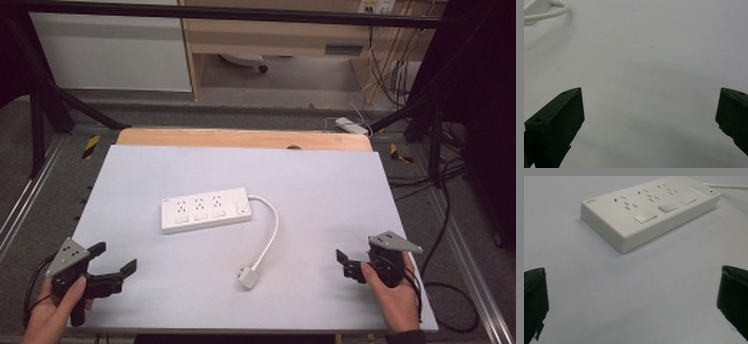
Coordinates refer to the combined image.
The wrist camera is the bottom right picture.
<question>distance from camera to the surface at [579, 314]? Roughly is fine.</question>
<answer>16 cm</answer>
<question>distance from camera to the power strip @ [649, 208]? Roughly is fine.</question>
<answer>26 cm</answer>
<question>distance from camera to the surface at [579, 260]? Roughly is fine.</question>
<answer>20 cm</answer>
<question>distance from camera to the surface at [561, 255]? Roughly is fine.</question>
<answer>20 cm</answer>
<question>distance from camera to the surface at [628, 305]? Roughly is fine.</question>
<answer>18 cm</answer>
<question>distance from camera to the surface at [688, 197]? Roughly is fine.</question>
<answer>30 cm</answer>
